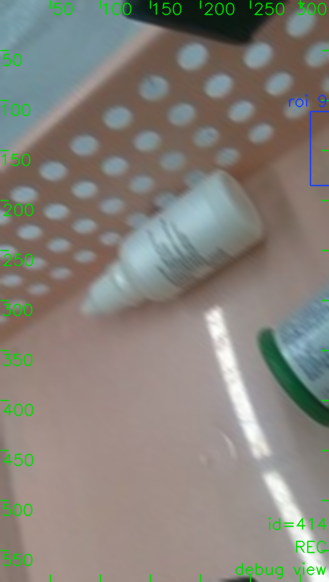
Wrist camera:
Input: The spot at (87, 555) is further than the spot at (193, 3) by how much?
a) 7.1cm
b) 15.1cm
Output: b
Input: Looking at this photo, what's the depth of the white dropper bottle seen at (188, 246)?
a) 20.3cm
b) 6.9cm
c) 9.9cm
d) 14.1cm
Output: a
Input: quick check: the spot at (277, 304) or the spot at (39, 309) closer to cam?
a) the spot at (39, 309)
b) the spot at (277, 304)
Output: b
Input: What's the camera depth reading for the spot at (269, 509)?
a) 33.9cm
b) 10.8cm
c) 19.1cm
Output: c
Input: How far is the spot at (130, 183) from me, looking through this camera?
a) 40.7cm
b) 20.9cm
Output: b
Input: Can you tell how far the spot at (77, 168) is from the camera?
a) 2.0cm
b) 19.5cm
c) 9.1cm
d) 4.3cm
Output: b
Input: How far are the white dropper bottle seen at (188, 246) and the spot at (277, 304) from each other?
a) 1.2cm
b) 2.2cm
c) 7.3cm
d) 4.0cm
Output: d
